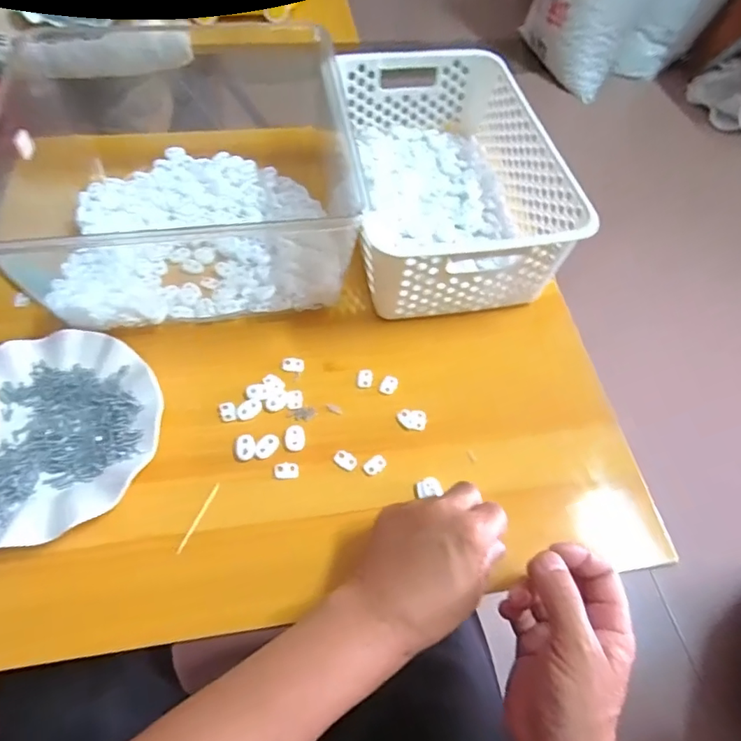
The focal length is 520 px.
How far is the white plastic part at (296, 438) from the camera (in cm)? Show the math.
Edges: (294, 424), (294, 452)
Actual size ≈ 2.4 cm
Size in the image = 452 - 424 = 28 px
Distance = focal length * actual size / size in the image = 520 * 2.4 / 28 = 44.6 cm
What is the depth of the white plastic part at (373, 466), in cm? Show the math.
Edges: (365, 474), (384, 458)
Actual size ≈ 2.1 cm
Size in the image = sqrt((384 - 365)^2 + (474 - 458)^2) = 25 px
Distance = focal length * actual size / size in the image = 520 * 2.1 / 25 = 43.7 cm
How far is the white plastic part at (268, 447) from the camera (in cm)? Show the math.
Edges: (267, 434), (267, 458)
Actual size ≈ 2.1 cm
Size in the image = 458 - 434 = 24 px
Distance = focal length * actual size / size in the image = 520 * 2.1 / 24 = 45.5 cm
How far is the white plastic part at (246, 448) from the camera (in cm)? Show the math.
Edges: (245, 434), (245, 461)
Actual size ≈ 2.3 cm
Size in the image = 461 - 434 = 27 px
Distance = focal length * actual size / size in the image = 520 * 2.3 / 27 = 44.3 cm
